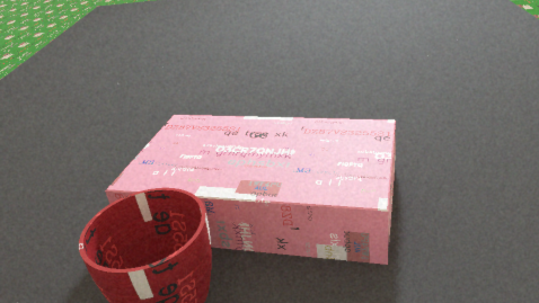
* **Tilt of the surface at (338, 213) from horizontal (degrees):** 89
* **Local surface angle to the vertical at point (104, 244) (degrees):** 5
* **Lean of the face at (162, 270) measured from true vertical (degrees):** 1
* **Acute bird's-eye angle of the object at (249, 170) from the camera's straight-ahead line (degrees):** 70
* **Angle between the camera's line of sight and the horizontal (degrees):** 32
